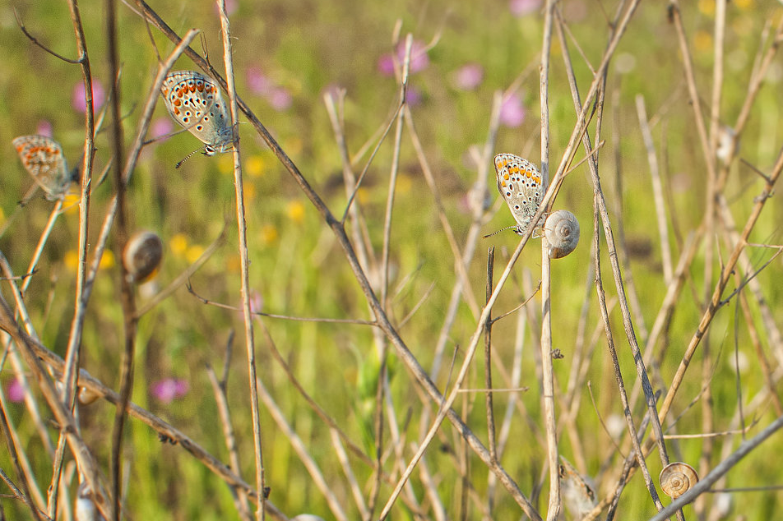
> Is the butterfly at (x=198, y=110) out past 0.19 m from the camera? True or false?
False.
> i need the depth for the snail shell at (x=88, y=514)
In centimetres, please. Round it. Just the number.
15
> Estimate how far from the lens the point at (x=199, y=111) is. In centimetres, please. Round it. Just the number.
14
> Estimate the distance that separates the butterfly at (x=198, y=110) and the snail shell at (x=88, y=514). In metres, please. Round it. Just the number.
0.08
